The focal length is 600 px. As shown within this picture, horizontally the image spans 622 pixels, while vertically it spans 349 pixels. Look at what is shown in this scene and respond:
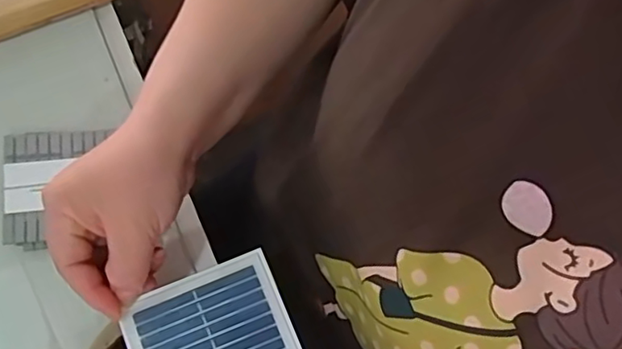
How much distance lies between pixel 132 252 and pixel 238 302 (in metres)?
0.071

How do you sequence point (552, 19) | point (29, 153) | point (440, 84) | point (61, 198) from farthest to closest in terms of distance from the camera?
point (29, 153), point (61, 198), point (440, 84), point (552, 19)

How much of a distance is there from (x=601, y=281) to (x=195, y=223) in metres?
0.260

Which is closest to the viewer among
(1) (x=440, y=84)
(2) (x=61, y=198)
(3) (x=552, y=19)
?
(3) (x=552, y=19)

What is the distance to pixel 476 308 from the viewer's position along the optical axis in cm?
27.6

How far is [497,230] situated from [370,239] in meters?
0.075

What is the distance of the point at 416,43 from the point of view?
0.900 feet

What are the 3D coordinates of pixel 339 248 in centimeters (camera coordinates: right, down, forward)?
(1.7, 4.5, 35.7)

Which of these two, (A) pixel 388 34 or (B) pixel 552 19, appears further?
(A) pixel 388 34

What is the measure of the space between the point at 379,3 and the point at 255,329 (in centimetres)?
19.2

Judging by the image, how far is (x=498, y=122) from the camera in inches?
10.07

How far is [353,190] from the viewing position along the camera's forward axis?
32.5 centimetres

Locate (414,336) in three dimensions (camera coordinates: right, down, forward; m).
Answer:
(0.053, 0.085, 0.308)

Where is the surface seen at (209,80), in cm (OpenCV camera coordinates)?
(-5.8, -5.2, 34.5)

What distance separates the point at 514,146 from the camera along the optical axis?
0.254 m

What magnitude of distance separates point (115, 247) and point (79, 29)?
0.696 ft

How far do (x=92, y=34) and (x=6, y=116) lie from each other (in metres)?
0.088

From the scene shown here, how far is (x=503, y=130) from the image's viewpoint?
0.255m

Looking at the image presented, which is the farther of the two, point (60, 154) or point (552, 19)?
point (60, 154)

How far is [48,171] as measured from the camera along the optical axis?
411 mm

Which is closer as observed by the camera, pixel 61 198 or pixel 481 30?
pixel 481 30

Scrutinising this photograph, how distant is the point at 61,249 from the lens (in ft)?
1.059

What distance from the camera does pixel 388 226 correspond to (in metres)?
0.309
